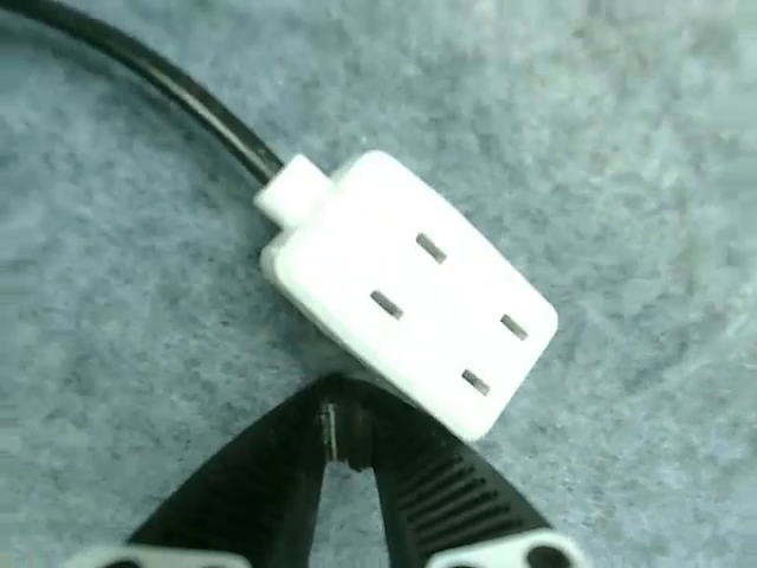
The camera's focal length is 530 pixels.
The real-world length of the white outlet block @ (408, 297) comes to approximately 5.2 centimetres.
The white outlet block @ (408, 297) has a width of 2.8 centimetres.
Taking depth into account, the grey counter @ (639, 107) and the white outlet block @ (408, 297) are 5.6 centimetres apart.
